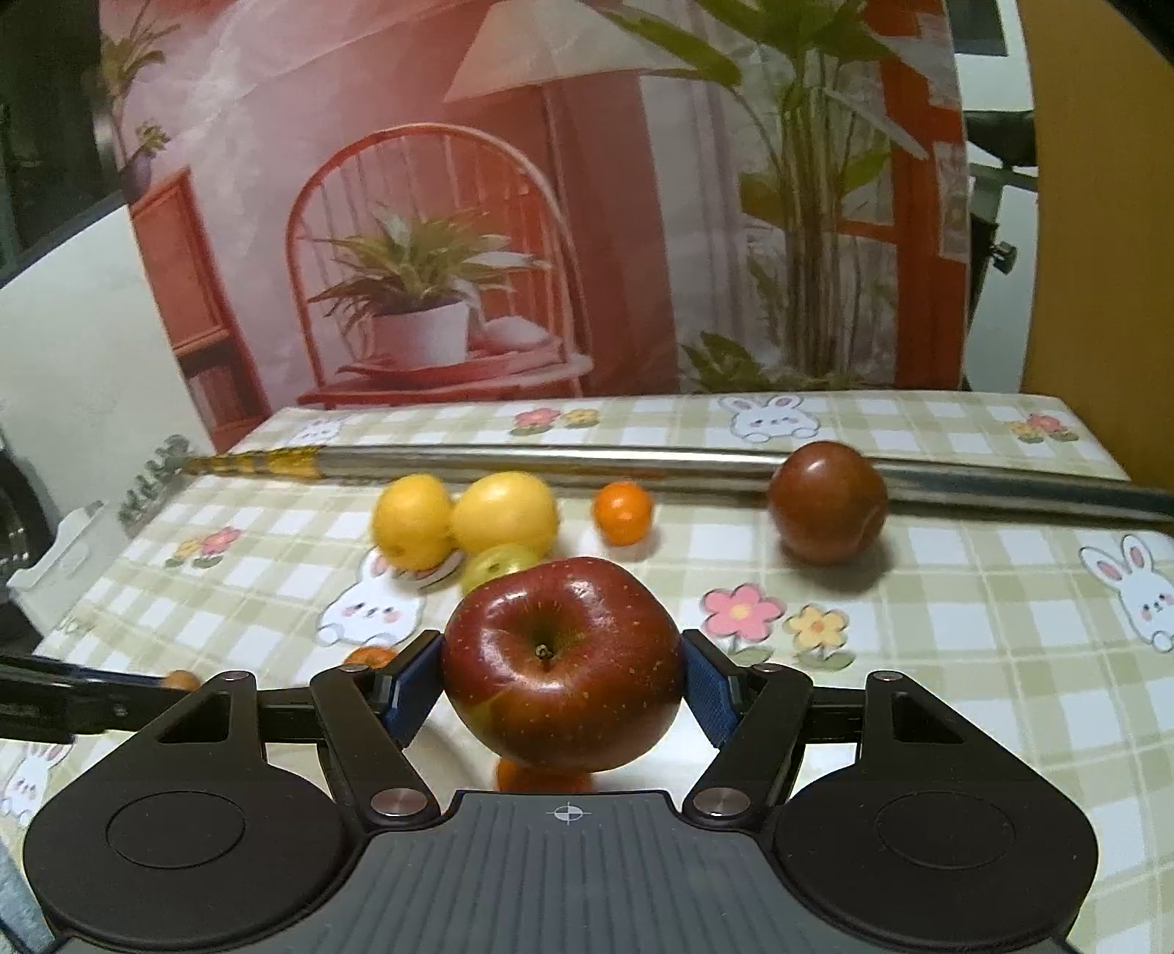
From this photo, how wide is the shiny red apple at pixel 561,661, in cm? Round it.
Roughly 5 centimeters.
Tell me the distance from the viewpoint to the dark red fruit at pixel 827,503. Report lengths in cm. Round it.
Roughly 25 centimeters.
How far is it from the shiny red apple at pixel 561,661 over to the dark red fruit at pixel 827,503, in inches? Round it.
Roughly 7 inches.
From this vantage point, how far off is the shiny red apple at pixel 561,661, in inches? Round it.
Roughly 5 inches.
